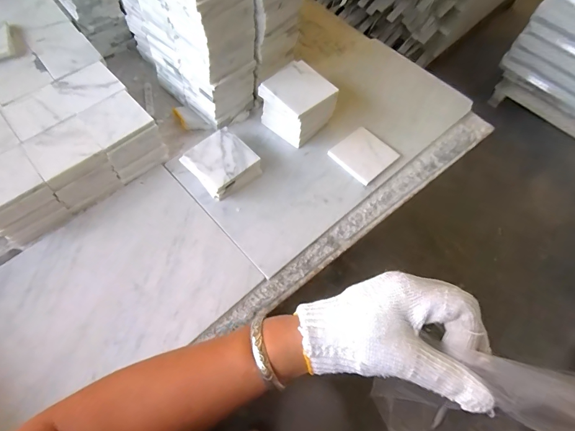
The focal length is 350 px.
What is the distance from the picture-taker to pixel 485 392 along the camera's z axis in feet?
0.81

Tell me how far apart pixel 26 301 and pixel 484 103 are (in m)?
2.05

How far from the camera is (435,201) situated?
5.295ft

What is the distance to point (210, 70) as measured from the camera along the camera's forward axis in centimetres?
56.5

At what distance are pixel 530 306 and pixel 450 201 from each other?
53.0 cm

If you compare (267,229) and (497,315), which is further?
(497,315)

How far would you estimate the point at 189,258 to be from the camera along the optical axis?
0.57m

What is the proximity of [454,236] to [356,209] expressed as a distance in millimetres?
1124

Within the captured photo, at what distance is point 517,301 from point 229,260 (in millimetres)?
1455

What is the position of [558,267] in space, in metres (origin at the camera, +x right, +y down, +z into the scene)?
(1.122, 0.217, 1.585)

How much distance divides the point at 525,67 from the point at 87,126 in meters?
1.81

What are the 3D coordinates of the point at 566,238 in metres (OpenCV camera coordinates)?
(1.128, 0.093, 1.550)

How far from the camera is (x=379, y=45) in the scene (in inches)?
33.26

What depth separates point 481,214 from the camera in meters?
1.60

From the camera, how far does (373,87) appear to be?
815 millimetres

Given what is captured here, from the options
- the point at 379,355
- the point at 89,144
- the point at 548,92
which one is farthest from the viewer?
the point at 548,92

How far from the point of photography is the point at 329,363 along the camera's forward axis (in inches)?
10.49

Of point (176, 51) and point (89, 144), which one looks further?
point (176, 51)

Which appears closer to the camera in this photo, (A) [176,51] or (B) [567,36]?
(A) [176,51]

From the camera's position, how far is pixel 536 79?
1672 millimetres

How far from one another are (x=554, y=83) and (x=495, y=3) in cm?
45.4

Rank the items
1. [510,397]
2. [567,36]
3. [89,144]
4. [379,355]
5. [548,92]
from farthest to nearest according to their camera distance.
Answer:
[548,92]
[567,36]
[89,144]
[379,355]
[510,397]

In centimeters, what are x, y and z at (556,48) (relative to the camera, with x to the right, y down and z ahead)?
(108.5, -68.3, 153.9)
